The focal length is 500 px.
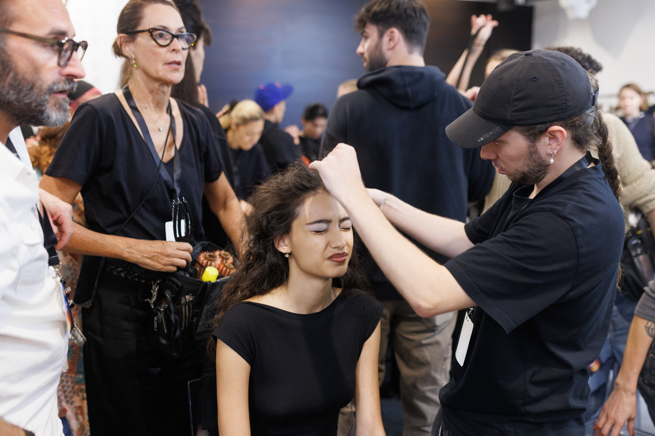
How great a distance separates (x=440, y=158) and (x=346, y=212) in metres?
1.07

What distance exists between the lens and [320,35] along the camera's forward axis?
6.90m

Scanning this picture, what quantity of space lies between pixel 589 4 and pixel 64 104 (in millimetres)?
8047

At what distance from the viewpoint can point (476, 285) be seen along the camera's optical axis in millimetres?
1143

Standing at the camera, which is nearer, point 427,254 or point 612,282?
point 612,282

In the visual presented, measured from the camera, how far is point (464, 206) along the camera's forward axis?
242 cm

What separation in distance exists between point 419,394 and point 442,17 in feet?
21.1

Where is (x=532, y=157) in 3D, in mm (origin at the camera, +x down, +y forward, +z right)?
(-147, 1228, 498)

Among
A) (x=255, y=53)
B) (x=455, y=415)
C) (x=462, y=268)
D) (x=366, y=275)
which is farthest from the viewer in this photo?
(x=255, y=53)

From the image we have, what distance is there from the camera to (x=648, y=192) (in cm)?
217

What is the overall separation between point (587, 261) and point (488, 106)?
1.42ft

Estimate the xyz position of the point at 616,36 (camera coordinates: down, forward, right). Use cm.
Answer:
(-261, 728, 414)

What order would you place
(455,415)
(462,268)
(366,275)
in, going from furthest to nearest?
(366,275)
(455,415)
(462,268)

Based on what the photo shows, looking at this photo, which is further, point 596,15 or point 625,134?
point 596,15

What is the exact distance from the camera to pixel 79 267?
8.48 feet

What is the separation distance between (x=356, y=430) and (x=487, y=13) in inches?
297

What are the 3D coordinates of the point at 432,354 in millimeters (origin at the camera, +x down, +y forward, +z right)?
(639, 2363, 491)

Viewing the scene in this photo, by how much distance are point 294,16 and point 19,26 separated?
611 cm

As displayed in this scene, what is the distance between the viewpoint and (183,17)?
2.52 m

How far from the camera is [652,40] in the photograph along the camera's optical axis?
6838mm

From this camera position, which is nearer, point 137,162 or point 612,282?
point 612,282

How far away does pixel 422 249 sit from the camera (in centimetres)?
241

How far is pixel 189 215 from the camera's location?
186cm
